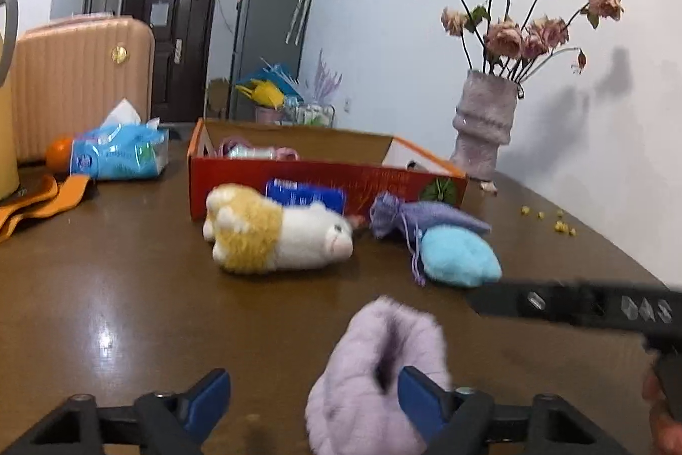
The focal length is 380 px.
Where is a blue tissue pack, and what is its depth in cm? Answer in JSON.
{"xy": [290, 193], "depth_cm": 34.4}
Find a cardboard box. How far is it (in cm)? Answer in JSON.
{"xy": [423, 173], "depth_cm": 41.0}
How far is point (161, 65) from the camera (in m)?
3.832
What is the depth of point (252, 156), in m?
0.379
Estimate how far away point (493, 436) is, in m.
0.078
